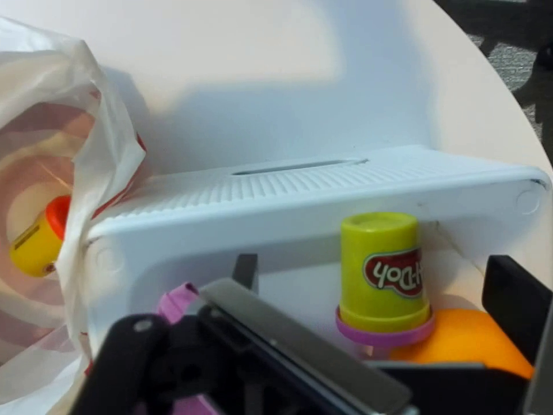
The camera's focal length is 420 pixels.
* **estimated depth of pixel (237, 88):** 0.368 m
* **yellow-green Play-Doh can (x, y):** (381, 271)
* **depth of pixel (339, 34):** 0.363 m
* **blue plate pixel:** not found
